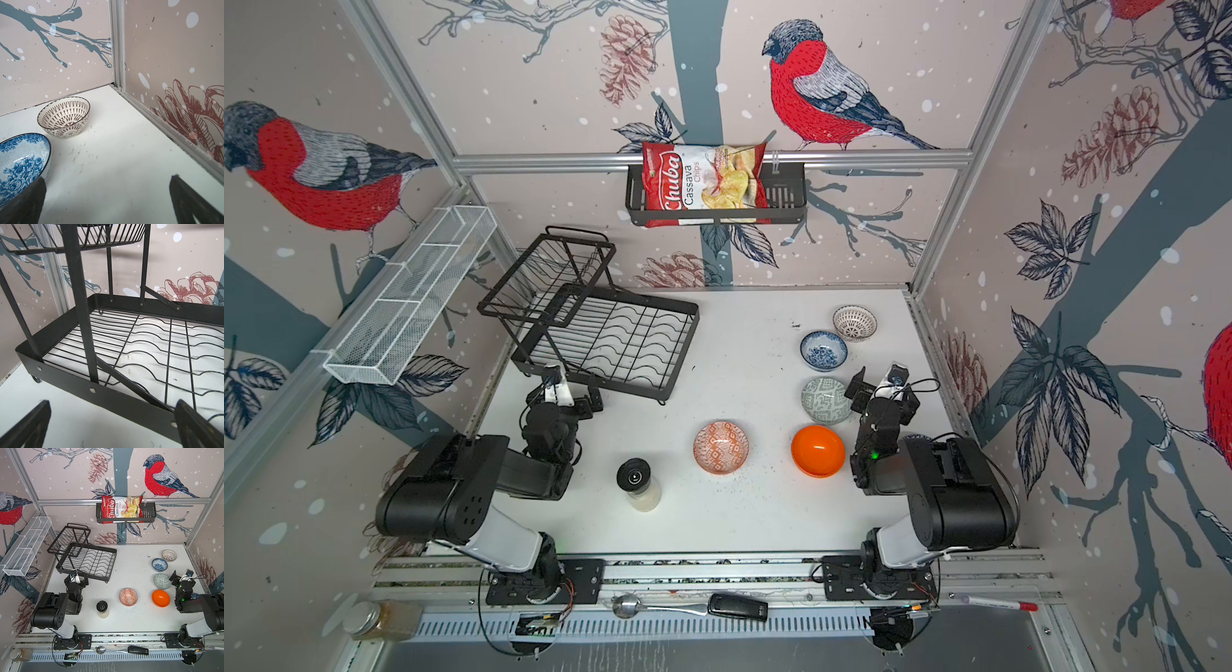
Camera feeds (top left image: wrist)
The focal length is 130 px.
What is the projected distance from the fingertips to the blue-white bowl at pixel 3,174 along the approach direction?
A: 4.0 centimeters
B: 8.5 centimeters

B

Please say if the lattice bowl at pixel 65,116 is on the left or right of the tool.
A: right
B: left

B

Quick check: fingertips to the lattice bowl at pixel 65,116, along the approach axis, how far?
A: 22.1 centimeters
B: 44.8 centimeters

A

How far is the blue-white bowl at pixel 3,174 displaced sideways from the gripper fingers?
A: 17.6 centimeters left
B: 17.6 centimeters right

A

